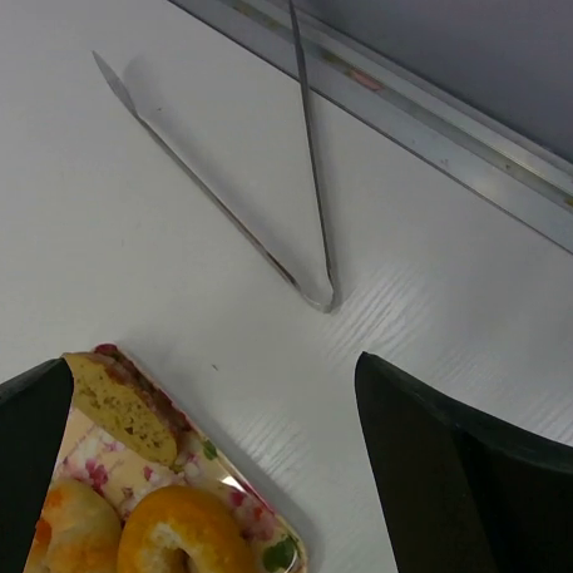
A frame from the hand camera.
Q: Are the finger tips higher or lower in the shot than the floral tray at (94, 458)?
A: Higher
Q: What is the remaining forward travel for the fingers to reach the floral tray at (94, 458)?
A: 0.07m
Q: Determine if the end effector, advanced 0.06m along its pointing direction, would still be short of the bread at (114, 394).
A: Yes
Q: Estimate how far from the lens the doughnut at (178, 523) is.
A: 0.30m
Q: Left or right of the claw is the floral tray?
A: Left
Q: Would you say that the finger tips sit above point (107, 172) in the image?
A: No
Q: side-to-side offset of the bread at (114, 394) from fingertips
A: Left 0.07m
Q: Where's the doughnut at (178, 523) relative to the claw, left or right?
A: Left
